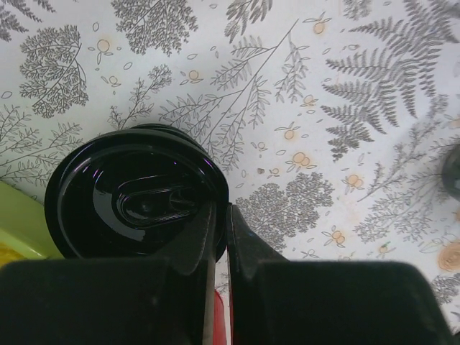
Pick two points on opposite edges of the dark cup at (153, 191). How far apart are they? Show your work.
Actual size ≈ 8.7 cm
Edge pixels: (46, 190), (228, 192)
Size in the image = √((228 − 46)² + (192 − 190)²) = 182 px
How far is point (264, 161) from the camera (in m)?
0.258
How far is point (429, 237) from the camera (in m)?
0.300
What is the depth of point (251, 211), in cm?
27.3
